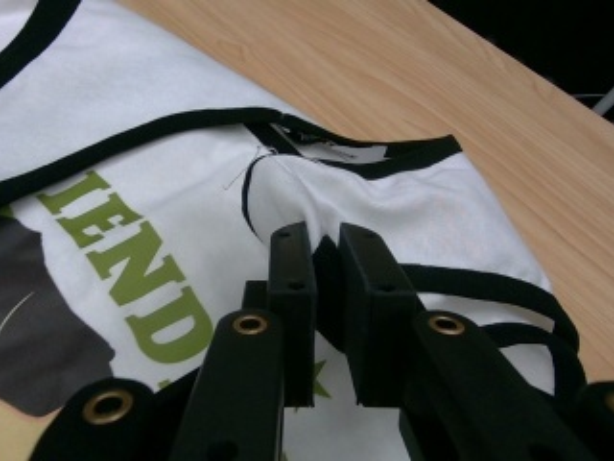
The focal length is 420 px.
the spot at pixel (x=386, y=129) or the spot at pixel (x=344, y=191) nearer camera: the spot at pixel (x=344, y=191)
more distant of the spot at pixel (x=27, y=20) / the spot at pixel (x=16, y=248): the spot at pixel (x=27, y=20)
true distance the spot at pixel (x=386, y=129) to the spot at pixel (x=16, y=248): 18.0 centimeters
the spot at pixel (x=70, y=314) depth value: 12.8 centimeters
